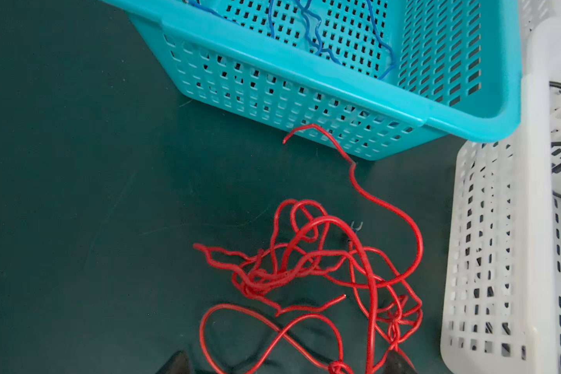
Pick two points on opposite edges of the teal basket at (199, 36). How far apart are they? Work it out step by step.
Actual size ≈ 23.2 cm
Opposite edges: (171, 77), (520, 77)
Size in the image = 520 - 171 = 349 px
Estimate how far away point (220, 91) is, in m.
0.198
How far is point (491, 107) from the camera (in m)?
0.159
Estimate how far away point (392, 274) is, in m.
0.223
